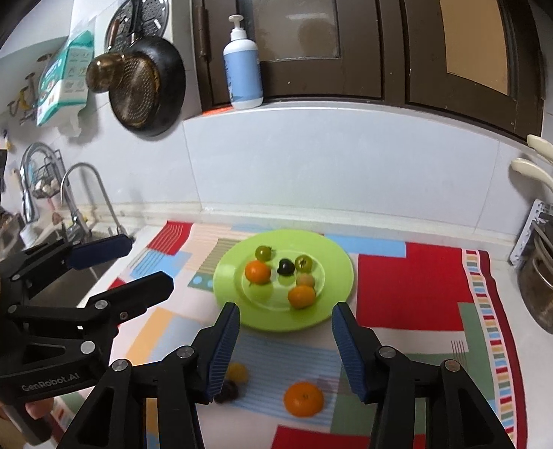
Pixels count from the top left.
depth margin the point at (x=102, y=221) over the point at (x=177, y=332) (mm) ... 350
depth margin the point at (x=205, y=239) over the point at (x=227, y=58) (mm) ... 156
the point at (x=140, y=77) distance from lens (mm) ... 313
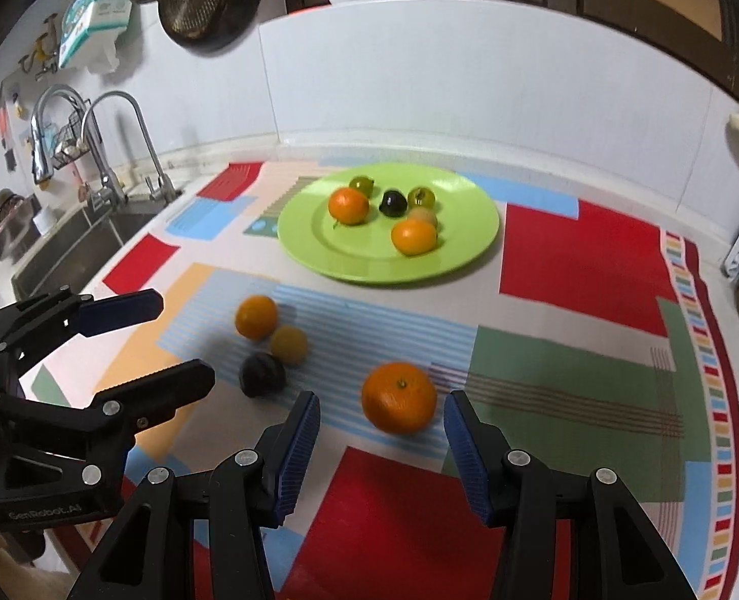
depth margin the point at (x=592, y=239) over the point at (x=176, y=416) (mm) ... 89
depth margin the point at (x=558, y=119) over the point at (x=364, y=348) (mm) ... 54
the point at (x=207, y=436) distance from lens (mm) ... 171
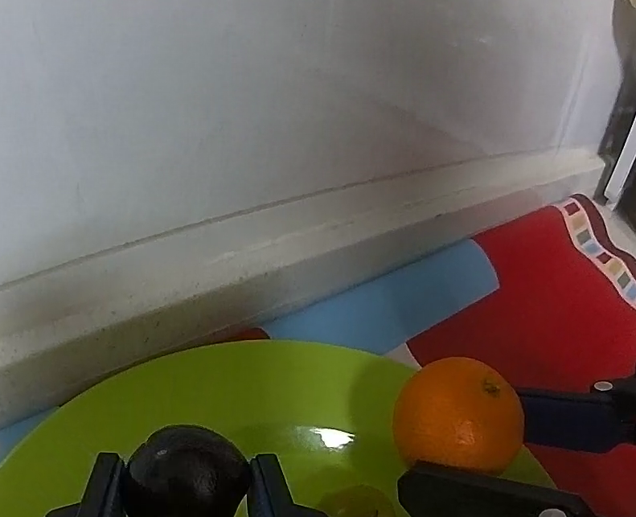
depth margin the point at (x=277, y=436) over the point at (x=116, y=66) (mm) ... 44
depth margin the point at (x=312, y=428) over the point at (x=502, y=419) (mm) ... 43
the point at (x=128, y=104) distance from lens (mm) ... 130
